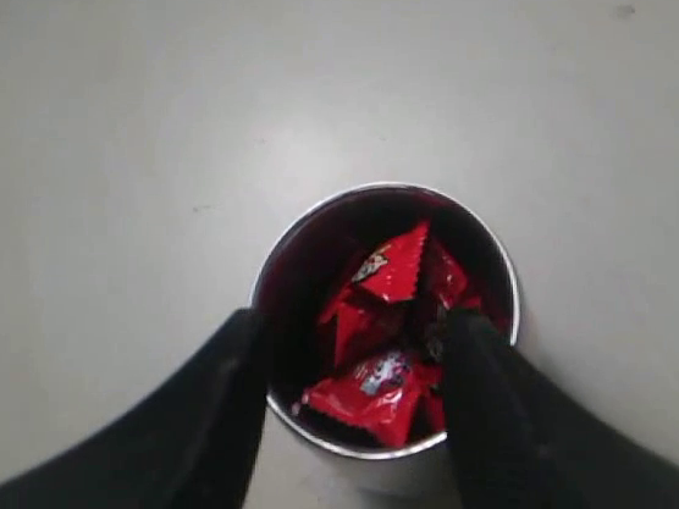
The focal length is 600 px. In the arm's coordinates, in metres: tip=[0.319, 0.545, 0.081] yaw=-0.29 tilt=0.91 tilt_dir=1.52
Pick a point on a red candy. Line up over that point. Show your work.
Red candy: at (376, 398)
Where the gripper would land: (390, 382)
Offset right in the image ~ -0.003 m
Offset up in the image ~ -0.003 m
Image right, in the arm's axes = (cos(yaw), sin(yaw)) = (cos(-0.29), sin(-0.29)) = (0.958, -0.286)
Image up, in the arm's axes = (-sin(yaw), cos(yaw)) = (0.286, 0.958)
Move = offset right * image right + offset up * image up = -0.003 * (0.958, -0.286) + (-0.003) * (0.286, 0.958) = (-0.004, -0.002) m
Target = tip + move = (0.319, 0.545) + (-0.004, -0.002) = (0.315, 0.543) m
Distance to move = sqrt((-0.004)**2 + (-0.002)**2) = 0.004 m
Lined up before the move (within 0.02 m)? 0.004 < 0.02, so yes
